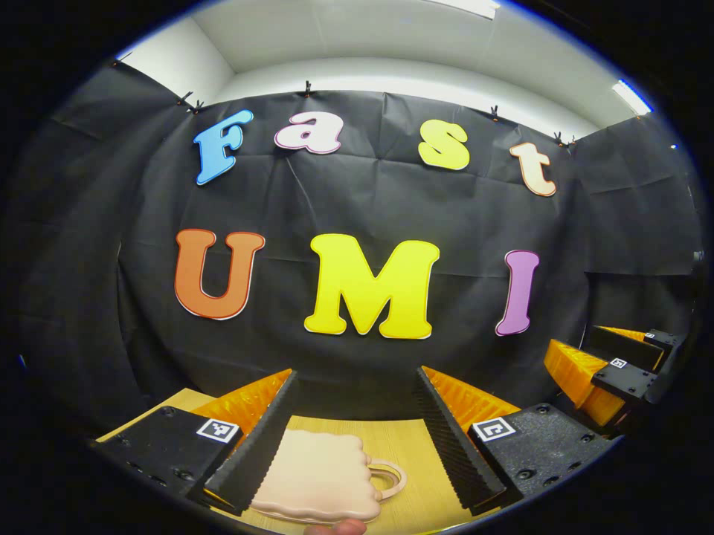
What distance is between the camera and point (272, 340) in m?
0.542

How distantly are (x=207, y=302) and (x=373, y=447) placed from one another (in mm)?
623

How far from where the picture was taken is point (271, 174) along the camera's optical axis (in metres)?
0.579

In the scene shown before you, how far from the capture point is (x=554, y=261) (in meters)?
0.575

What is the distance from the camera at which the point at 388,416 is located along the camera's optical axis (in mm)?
542

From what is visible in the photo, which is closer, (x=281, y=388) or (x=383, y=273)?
(x=281, y=388)

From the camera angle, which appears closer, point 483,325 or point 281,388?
point 281,388

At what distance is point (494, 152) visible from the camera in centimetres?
60.3

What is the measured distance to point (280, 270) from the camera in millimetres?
558

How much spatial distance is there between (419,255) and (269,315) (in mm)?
408

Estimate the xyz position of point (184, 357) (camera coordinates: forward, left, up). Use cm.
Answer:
(52.6, 52.7, -30.9)

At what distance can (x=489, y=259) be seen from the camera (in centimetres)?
57.1

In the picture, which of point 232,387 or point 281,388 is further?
point 232,387

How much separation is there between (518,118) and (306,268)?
1.093 meters

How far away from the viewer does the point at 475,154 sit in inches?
23.59

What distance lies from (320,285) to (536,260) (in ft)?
2.118

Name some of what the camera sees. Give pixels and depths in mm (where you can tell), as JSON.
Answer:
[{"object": "black cloth wall", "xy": [364, 208], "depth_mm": 574}, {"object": "suitcase", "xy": [319, 475]}]

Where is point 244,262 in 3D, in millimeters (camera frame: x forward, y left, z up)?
(558, 290, 15)
